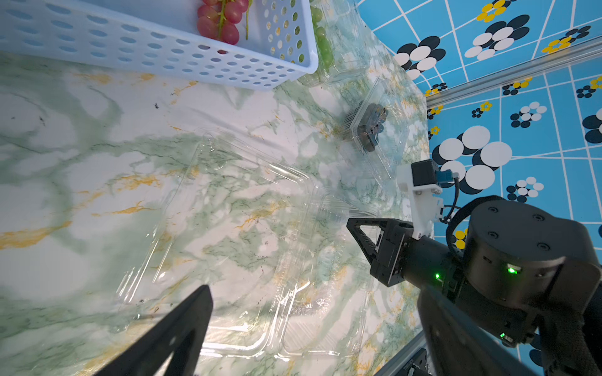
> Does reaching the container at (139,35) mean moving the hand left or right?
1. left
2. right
1.
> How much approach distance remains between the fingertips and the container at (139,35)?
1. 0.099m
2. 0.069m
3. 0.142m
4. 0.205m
1.
